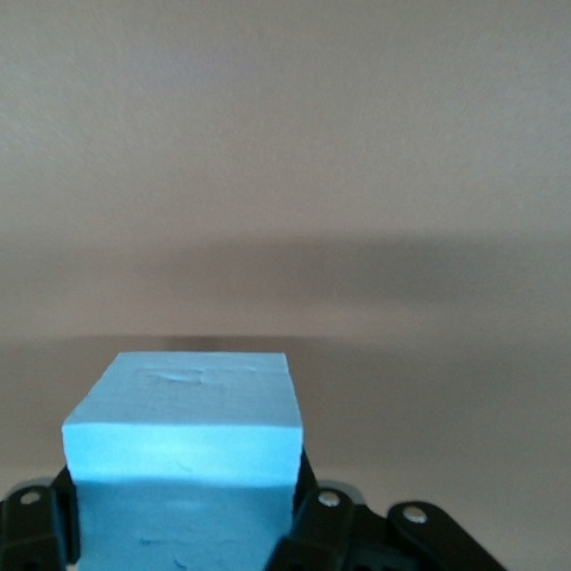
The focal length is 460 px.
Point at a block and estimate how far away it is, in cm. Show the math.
Position in the image: (183, 440)
Edges: (67, 461), (299, 461)
Size in pixels = 299 − 67 = 232 px
Real size ≈ 6.2 cm
Distance from the camera = focal length × real size ÷ size in pixels = 460 × 6.2 ÷ 232 = 12.3 cm
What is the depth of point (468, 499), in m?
0.240
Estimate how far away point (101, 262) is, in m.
0.211
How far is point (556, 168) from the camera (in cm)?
20.4
